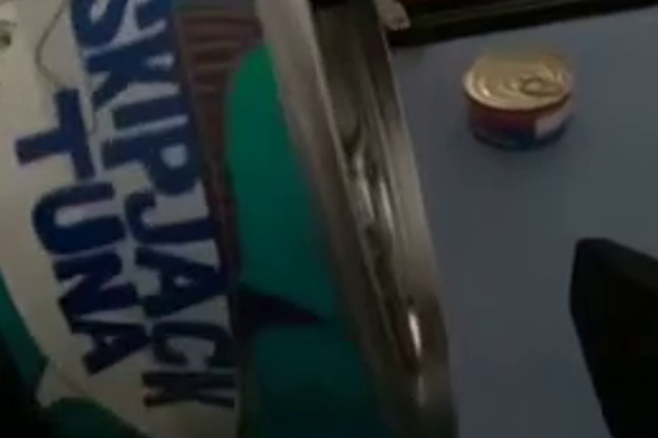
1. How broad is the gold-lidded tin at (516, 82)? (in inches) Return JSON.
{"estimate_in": 3.1}
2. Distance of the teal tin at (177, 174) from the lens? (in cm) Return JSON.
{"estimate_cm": 6.1}
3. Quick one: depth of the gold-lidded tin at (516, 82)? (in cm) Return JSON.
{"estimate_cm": 65.3}
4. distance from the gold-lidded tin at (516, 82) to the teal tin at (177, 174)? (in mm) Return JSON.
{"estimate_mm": 624}
